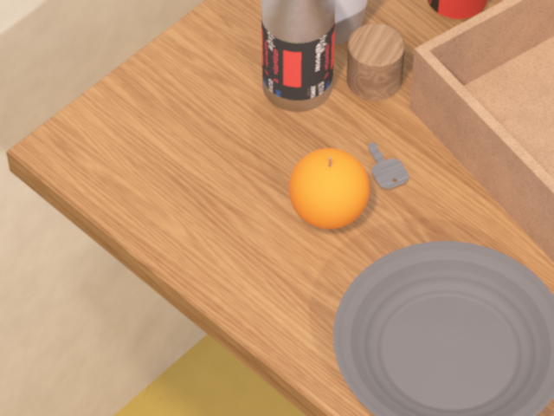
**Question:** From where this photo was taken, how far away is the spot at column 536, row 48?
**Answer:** Approximately 1.57 meters.

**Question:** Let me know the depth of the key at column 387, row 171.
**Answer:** Approximately 1.49 meters.

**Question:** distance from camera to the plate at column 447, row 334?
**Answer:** Approximately 1.40 meters.

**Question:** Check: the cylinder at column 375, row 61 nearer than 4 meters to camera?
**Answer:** Yes.

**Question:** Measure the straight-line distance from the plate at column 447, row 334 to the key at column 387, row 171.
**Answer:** Approximately 0.16 meters.

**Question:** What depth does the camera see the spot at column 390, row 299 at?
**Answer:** Approximately 1.42 meters.

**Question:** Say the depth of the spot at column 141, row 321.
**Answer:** Approximately 2.25 meters.

